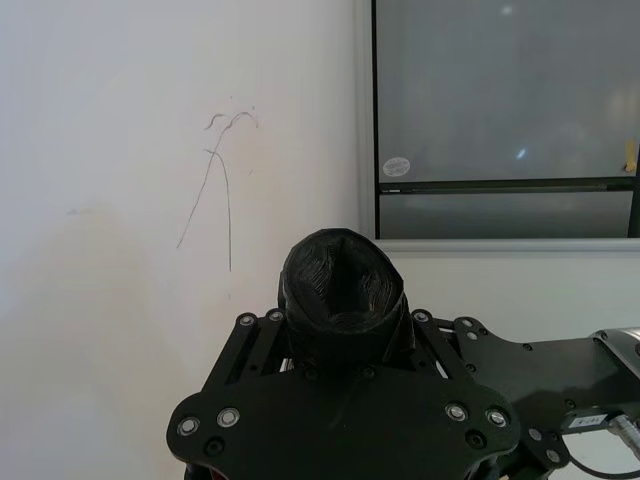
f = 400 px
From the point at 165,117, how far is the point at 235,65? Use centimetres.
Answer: about 11.4 cm
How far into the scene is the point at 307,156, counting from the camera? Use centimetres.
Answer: about 56.3 cm
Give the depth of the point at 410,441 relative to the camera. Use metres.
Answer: about 0.098 m
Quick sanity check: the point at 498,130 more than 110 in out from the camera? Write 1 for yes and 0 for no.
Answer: 0
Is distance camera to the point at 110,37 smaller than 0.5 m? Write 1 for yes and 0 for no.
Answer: 1
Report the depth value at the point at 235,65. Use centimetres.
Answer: about 34.4 cm
